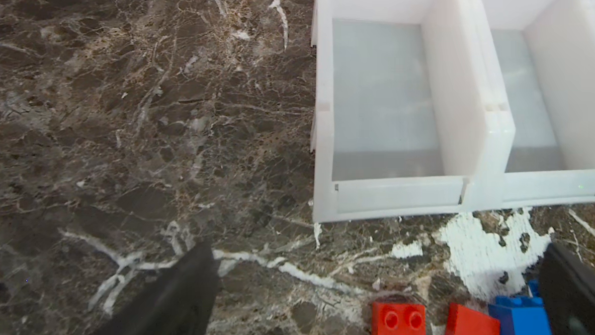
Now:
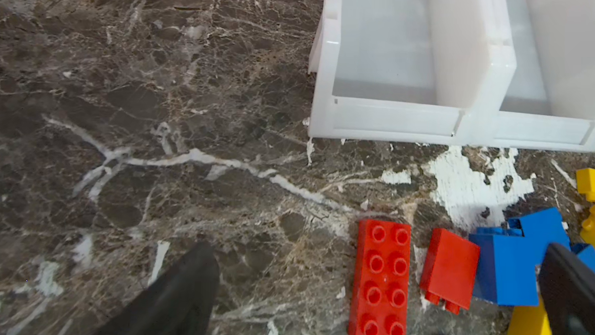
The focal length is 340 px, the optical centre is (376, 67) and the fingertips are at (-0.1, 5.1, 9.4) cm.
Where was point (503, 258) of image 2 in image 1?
[525, 334]
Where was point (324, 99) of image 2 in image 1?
[325, 186]
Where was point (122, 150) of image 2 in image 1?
[134, 255]
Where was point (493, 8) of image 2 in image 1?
[486, 72]
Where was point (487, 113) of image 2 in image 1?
[492, 178]
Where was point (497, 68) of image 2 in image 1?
[495, 135]
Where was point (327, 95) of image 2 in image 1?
[327, 182]
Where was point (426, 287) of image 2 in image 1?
out of view
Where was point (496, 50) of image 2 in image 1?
[493, 116]
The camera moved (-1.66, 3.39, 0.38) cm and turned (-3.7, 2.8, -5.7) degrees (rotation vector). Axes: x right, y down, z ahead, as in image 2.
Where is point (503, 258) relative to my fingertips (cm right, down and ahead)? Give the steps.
In image 1: (525, 334)
Lens distortion: small, but non-square pixels can throw off triangulation
Estimated depth ≈ 23.1 cm
Right of the camera ≈ 8.7 cm
Down from the camera ≈ 12.1 cm
Offset = (right, down, depth) - fingertips = (8.7, 12.1, 23.1) - (-0.1, 5.1, 9.4) = (8.8, 7.0, 13.7) cm
If I closed now, would that point be between the fingertips? no
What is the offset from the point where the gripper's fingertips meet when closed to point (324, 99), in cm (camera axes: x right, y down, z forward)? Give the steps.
In image 1: (325, 186)
Lens distortion: small, but non-square pixels can throw off triangulation
Estimated depth ≈ 21.1 cm
Right of the camera ≈ -3.2 cm
Down from the camera ≈ 1.8 cm
Offset = (right, down, depth) - fingertips = (-3.2, 1.8, 21.1) - (-0.1, 5.1, 9.4) = (-3.1, -3.3, 11.7) cm
If I closed now, would that point be between the fingertips? no
